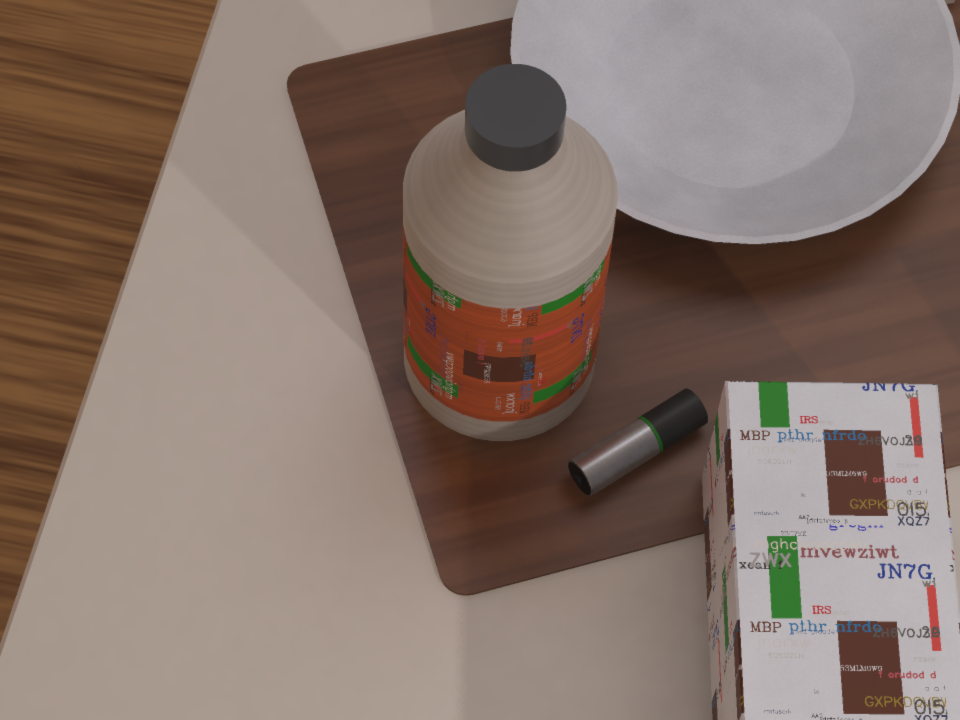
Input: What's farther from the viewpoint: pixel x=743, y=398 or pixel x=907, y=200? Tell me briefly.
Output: Pixel x=907, y=200, by depth.
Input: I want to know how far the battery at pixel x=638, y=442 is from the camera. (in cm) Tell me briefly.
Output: About 82.0 centimetres.
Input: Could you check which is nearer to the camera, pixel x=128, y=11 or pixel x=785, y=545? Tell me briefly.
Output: Pixel x=785, y=545 is closest.
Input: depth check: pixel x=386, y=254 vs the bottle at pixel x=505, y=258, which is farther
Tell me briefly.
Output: It's pixel x=386, y=254.
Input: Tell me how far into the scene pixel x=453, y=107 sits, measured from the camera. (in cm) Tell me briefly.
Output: It's roughly 90.1 centimetres from the lens.
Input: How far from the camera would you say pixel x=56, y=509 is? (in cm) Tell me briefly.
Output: Estimated at 82.0 centimetres.
